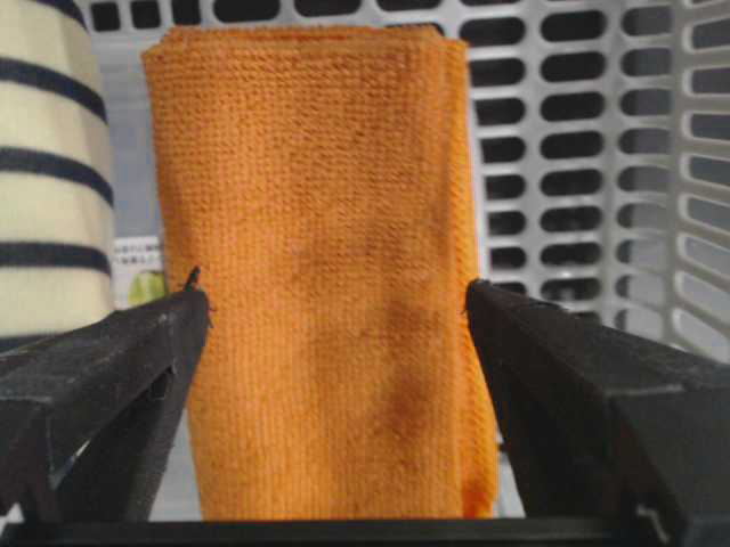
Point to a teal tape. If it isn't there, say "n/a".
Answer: n/a
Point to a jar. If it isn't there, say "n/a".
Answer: n/a
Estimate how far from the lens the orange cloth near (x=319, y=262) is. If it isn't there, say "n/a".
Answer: Approx. 0.16 meters
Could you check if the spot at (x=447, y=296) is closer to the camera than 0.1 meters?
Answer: No
